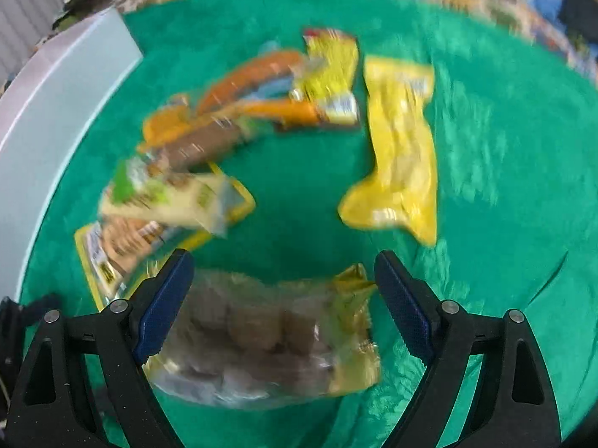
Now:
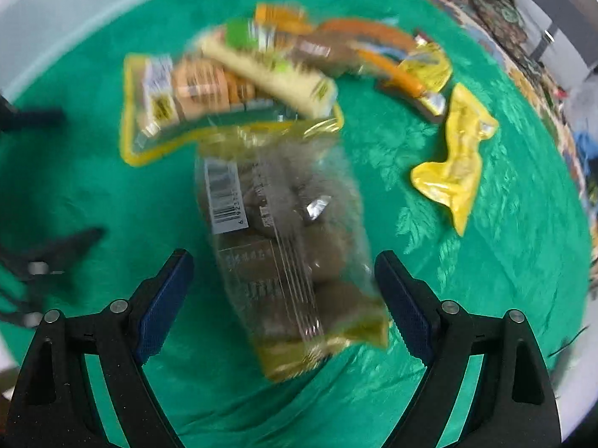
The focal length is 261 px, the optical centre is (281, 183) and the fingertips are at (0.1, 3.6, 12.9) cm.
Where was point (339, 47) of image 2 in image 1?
[206, 134]
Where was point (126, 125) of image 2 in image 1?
[95, 293]
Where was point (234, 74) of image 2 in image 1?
[137, 219]
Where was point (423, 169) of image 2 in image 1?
[355, 199]
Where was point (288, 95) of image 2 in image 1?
[177, 220]
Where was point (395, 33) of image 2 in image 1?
[273, 62]
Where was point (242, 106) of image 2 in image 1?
[160, 240]
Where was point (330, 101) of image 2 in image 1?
[222, 195]
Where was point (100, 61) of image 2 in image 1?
[62, 240]
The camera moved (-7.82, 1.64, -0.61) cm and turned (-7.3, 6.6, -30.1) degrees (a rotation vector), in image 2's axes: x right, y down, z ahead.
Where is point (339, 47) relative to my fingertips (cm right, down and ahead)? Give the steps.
In image 1: (206, 134)
Lens distortion: too large to triangulate
Estimated depth ≈ 16.4 cm
Right of the camera ≈ 4.1 cm
Down from the camera ≈ -9.6 cm
Offset = (right, down, depth) − fingertips = (4.1, -9.6, 16.4) − (0.1, 3.6, 12.9) = (4.0, -13.2, 3.5) cm
If I closed now, would that point be between the fingertips? no
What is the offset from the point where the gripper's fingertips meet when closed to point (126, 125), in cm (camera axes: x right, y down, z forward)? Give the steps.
In image 1: (95, 293)
Lens distortion: too large to triangulate
Estimated depth ≈ 13.6 cm
Right of the camera ≈ -9.4 cm
Down from the camera ≈ -3.5 cm
Offset = (right, down, depth) − fingertips = (-9.4, -3.5, 13.6) − (0.1, 3.6, 12.9) = (-9.5, -7.1, 0.7) cm
If I closed now, would that point be between the fingertips? no
